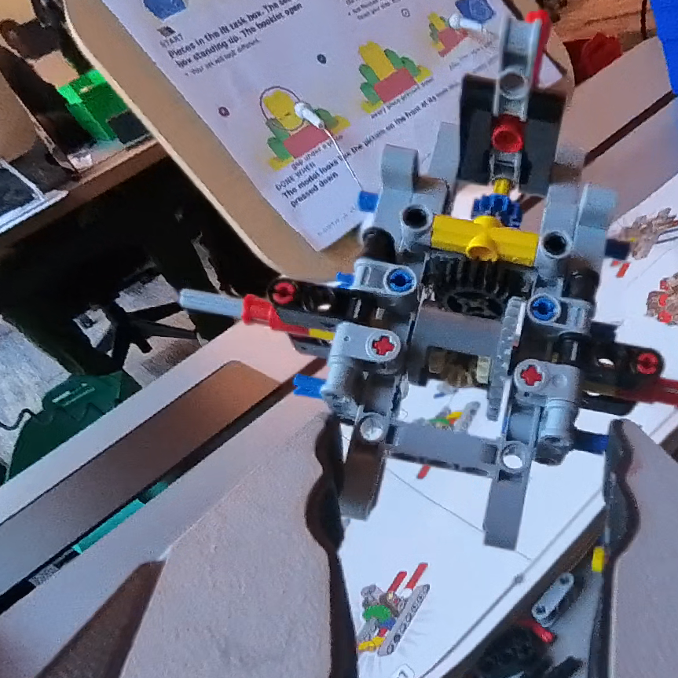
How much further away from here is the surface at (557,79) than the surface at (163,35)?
0.080 metres
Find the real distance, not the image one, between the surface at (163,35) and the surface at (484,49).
0.238 metres
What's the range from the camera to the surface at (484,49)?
0.553 metres
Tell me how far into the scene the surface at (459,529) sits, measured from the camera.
0.277 metres
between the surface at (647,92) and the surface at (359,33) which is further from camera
the surface at (647,92)
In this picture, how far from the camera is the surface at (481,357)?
0.142 metres
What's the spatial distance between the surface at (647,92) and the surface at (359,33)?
0.350 metres
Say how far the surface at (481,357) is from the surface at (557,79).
0.493 metres
